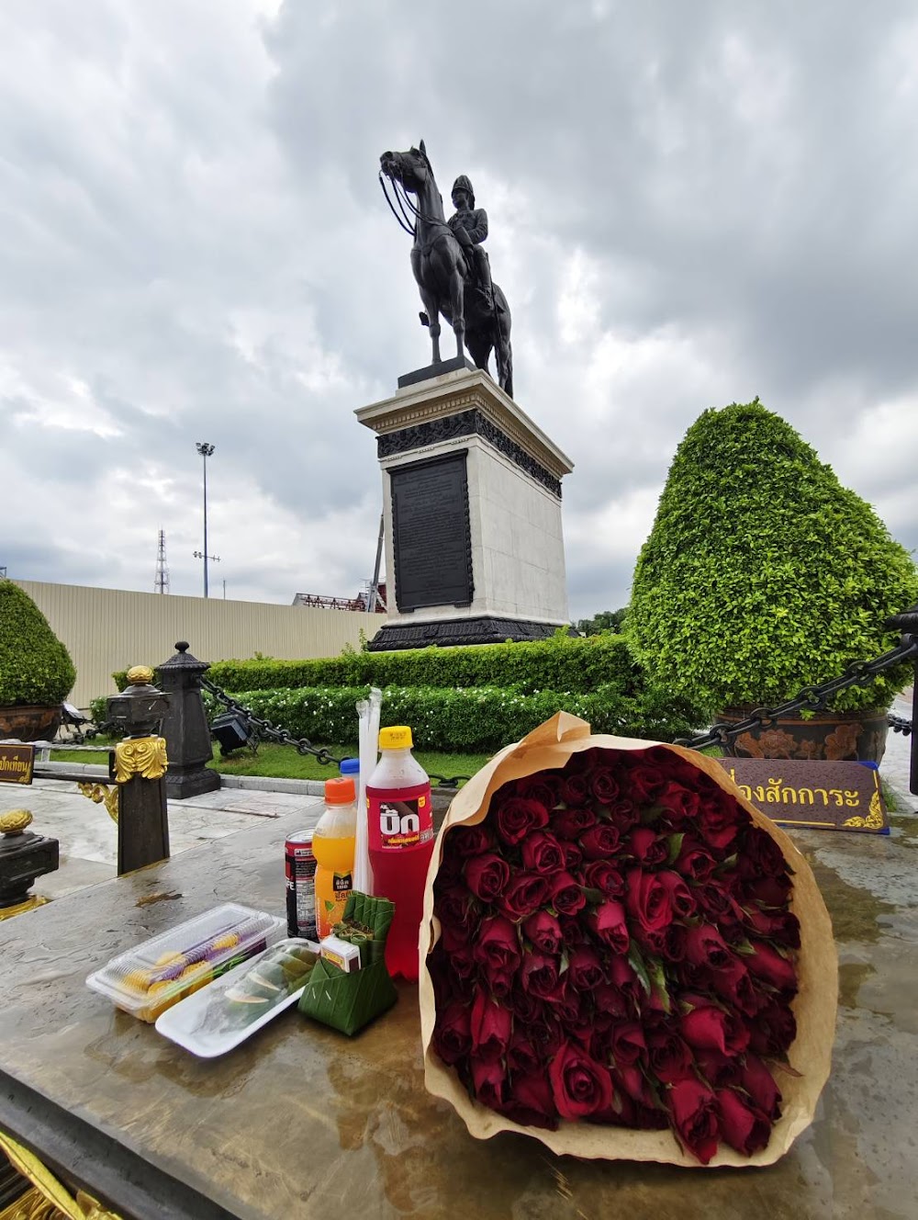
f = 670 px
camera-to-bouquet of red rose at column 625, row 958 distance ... 478 mm
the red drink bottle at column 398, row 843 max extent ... 254 mm
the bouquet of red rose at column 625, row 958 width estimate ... 354 mm
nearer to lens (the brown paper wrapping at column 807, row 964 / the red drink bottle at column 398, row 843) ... the brown paper wrapping
